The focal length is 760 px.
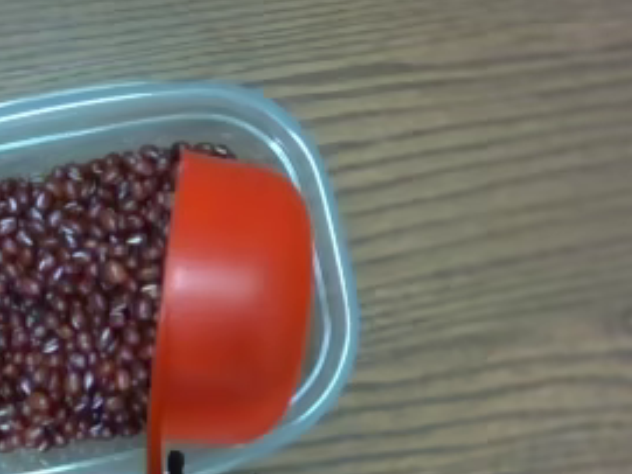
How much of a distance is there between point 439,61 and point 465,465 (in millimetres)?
166

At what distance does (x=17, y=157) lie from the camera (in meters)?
0.231

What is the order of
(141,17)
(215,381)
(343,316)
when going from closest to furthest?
(215,381), (343,316), (141,17)

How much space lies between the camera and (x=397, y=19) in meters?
0.333

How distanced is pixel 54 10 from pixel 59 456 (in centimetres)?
17.6

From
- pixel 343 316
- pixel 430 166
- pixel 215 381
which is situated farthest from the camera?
pixel 430 166

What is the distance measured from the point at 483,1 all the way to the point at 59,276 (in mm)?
217

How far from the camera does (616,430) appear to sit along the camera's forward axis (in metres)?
0.329

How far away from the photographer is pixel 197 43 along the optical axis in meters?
0.309

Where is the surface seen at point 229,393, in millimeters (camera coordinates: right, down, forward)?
(-15, 27, 129)

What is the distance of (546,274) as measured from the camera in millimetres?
332

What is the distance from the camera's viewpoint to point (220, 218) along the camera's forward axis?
0.423 feet

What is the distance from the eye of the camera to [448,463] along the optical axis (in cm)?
30.9

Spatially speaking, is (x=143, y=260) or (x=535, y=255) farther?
(x=535, y=255)

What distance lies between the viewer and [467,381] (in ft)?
1.036

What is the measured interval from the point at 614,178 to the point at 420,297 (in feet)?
0.329

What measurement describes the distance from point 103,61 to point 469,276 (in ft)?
0.562

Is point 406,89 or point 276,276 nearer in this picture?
point 276,276

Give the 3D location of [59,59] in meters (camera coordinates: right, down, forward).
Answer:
(-0.102, -0.071, 0.293)

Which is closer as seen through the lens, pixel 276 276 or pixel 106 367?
pixel 276 276

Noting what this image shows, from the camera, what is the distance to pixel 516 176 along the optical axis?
335mm

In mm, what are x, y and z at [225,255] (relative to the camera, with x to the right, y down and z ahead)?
(-16, 3, 127)

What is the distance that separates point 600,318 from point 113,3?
0.238 m
